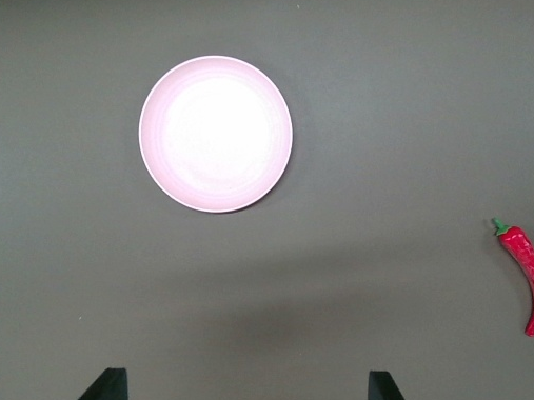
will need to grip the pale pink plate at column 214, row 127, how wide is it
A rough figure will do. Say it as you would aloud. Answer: twenty centimetres
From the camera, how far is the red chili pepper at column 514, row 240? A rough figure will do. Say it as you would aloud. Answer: fifty-three centimetres
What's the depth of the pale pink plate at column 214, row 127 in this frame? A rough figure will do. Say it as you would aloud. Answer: fifty-four centimetres
